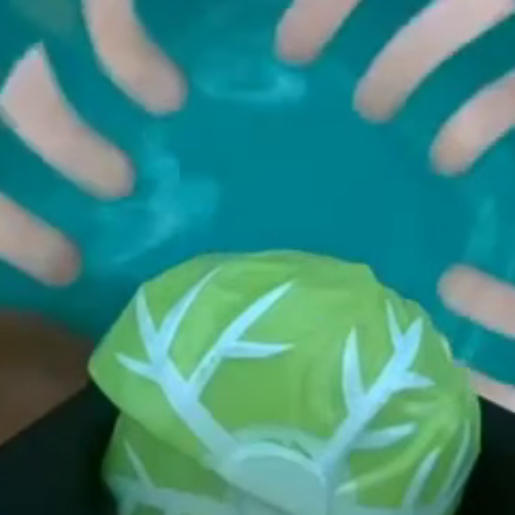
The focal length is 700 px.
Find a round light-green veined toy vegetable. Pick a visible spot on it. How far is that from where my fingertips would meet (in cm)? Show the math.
Where the fingertips would meet: at (282, 418), depth ≈ 11.0 cm
Round light-green veined toy vegetable: at (278, 375), depth ≈ 7.6 cm
Forward = object depth - fingertip depth = 7.6 - 11.0 = -3.4 cm
Right of the fingertips ≈ -0.4 cm
Down from the fingertips ≈ -1.1 cm
Straight-line distance = √(forward² + right² + down²) = √((-3.4)² + (-0.4)² + (-1.1)²) = 3.6 cm
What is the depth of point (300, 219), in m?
0.19
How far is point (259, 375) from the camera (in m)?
0.08
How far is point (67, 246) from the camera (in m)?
0.17
